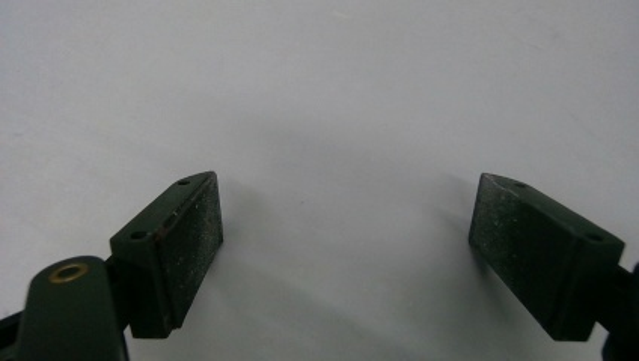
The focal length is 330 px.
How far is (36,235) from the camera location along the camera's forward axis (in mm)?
102

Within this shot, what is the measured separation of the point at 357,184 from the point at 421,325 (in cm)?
4.7

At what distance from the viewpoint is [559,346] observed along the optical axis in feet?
0.271

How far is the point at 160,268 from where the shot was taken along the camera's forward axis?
6.1 centimetres

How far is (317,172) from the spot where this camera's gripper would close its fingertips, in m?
0.013

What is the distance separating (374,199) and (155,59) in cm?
10.6

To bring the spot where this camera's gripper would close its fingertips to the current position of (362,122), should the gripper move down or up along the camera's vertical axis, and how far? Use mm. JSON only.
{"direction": "up", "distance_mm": 28}

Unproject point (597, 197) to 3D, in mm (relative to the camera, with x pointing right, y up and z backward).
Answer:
(96, -6, -112)

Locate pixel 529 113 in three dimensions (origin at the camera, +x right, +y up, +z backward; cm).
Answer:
(8.2, 2.6, -12.7)

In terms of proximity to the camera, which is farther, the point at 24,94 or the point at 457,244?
the point at 24,94

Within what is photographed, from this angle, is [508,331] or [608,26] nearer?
[508,331]

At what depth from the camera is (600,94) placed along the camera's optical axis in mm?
132

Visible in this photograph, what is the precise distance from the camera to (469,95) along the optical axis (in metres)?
0.130

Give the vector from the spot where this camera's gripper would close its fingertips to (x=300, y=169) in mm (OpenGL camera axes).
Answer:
(-15, 10, -2)

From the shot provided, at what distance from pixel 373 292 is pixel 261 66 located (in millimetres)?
97

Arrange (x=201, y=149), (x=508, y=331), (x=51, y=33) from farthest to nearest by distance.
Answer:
(x=51, y=33), (x=201, y=149), (x=508, y=331)

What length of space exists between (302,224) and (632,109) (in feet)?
0.454

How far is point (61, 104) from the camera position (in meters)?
0.124

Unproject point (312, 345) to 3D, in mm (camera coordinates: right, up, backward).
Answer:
(-2, -46, -91)

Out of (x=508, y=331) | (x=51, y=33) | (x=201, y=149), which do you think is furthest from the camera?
(x=51, y=33)

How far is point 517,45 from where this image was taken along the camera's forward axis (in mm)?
143

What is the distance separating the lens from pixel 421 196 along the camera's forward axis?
0.364 ft

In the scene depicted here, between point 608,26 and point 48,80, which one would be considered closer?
point 48,80

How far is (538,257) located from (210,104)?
114 mm

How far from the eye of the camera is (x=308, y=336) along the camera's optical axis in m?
0.092

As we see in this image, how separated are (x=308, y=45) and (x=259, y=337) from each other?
11.4 cm

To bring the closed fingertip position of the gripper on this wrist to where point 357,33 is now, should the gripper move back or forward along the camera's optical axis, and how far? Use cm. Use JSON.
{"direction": "forward", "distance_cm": 3.2}
